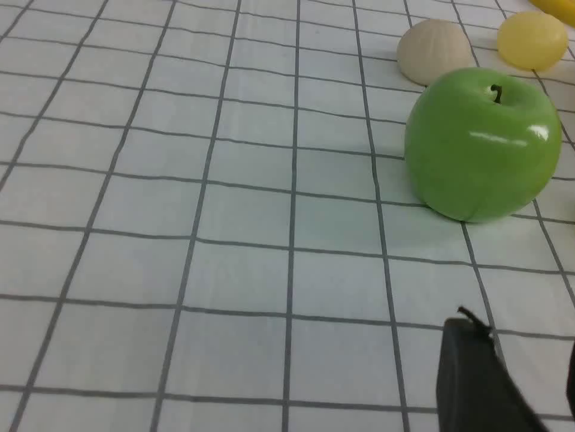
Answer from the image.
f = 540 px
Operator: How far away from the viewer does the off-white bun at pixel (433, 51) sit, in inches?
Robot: 15
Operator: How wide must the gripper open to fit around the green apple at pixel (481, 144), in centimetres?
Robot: 8
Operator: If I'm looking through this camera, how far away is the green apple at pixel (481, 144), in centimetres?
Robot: 26
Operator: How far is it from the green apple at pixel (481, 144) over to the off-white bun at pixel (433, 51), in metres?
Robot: 0.15
